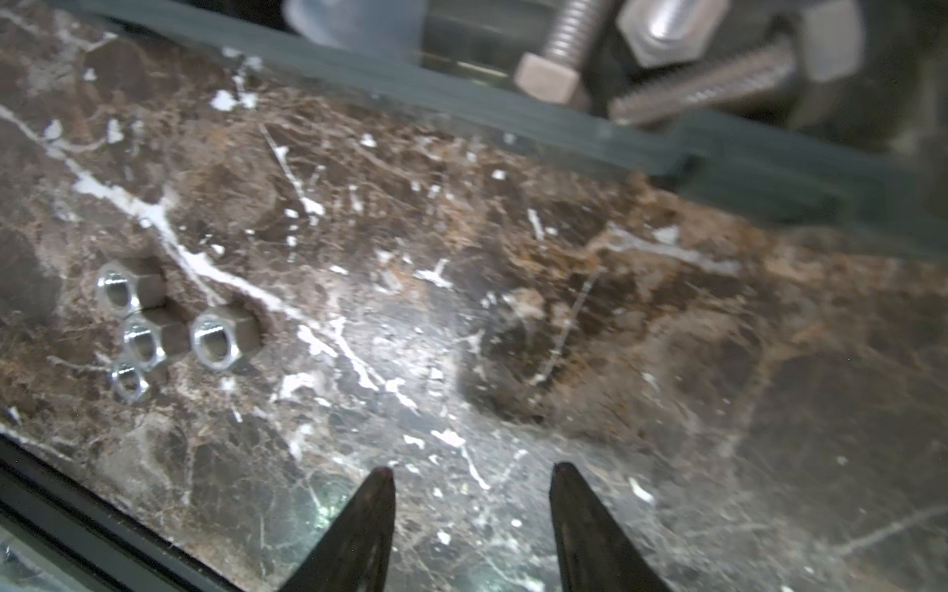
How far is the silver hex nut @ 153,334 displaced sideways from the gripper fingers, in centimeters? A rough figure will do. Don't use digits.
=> left fourteen centimetres
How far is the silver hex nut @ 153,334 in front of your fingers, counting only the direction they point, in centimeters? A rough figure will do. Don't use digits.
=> seven centimetres
